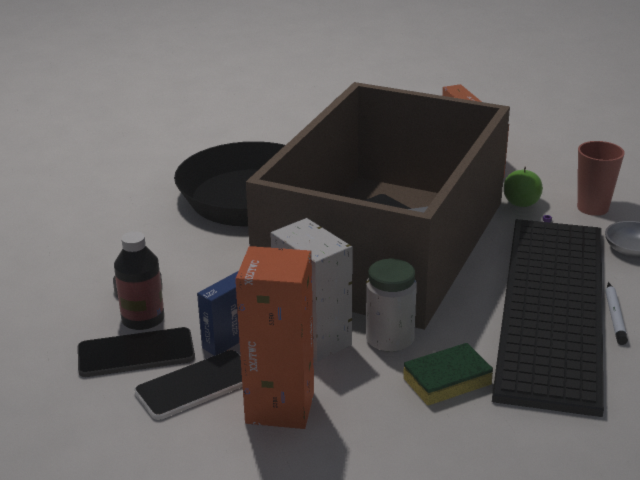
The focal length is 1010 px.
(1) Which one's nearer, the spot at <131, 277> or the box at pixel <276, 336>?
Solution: the box at pixel <276, 336>
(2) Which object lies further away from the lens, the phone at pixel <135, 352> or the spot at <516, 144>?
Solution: the spot at <516, 144>
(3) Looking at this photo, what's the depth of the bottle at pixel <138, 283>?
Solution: 1.32 metres
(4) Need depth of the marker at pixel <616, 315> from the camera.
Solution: 1.35 metres
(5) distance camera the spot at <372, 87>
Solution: 1.63 metres
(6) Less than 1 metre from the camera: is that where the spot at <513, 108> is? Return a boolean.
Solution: false
